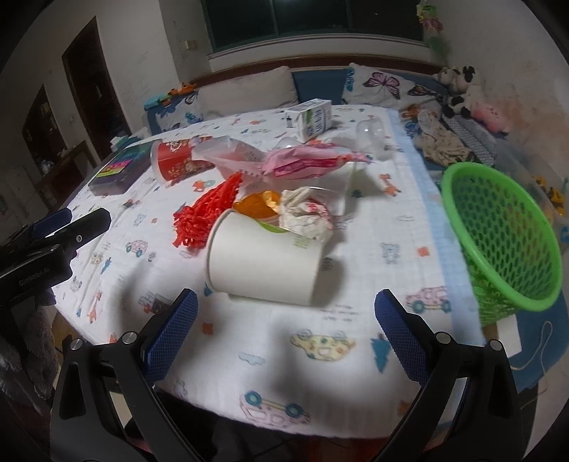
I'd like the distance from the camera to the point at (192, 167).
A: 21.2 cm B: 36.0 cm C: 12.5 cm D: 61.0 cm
B
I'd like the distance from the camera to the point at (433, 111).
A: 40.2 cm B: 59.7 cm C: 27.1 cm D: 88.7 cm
D
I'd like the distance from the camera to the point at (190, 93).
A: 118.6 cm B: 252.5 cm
A
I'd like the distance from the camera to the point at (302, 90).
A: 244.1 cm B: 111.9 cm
B
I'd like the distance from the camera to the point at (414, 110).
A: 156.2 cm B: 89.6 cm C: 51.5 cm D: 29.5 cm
B
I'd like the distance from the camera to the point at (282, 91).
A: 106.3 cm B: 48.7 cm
A
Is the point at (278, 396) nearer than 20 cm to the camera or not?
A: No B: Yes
B
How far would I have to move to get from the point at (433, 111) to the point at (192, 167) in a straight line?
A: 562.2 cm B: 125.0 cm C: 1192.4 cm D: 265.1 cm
B
